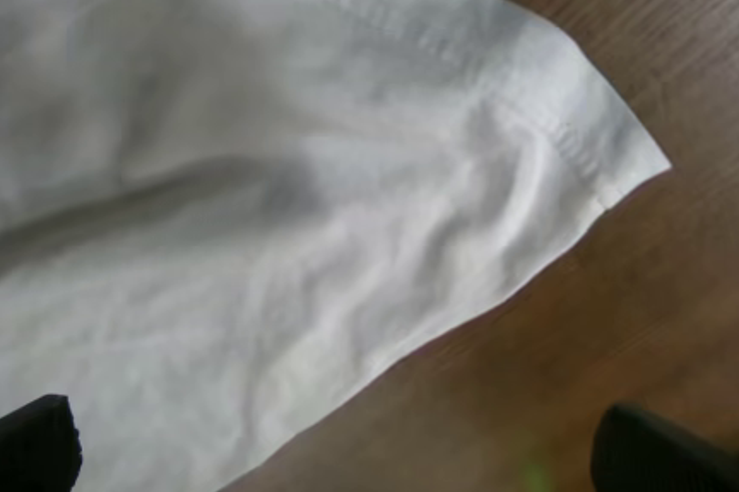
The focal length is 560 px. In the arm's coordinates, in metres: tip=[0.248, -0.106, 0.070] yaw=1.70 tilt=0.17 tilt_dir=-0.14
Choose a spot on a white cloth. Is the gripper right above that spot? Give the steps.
White cloth: at (296, 146)
Where the gripper would land: (350, 186)
Gap right in the image ≈ -0.014 m
Gap up in the image ≈ 0.013 m
Image right, in the arm's axes = (cos(yaw), sin(yaw)) = (cos(1.70), sin(1.70)) = (-0.129, 0.992)
Image up, in the arm's axes = (-sin(yaw), cos(yaw)) = (-0.992, -0.129)
Move = gap right * image right + gap up * image up = -0.014 * (-0.129, 0.992) + 0.013 * (-0.992, -0.129) = (-0.011, -0.016) m
Target = tip + move = (0.248, -0.106) + (-0.011, -0.016) = (0.237, -0.122) m
Length of the move = sqrt((-0.011)^2 + (-0.016)^2) = 0.019 m
Lined up (within 0.02 m)? 0.019 < 0.02, so yes
